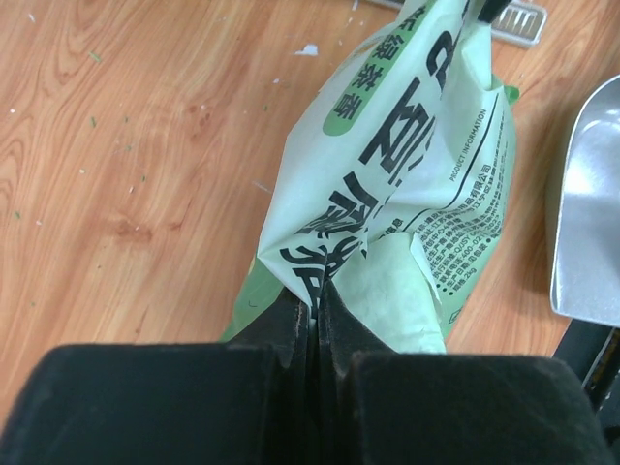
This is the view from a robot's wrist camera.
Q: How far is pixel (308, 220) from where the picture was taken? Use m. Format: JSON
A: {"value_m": 0.111}
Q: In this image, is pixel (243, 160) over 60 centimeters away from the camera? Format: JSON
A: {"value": false}
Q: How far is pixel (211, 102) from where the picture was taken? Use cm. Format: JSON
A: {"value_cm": 24.9}
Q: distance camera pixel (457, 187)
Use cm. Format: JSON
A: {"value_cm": 14.4}
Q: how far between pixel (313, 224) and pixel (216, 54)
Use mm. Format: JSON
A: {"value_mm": 188}
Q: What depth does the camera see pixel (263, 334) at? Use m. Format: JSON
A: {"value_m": 0.085}
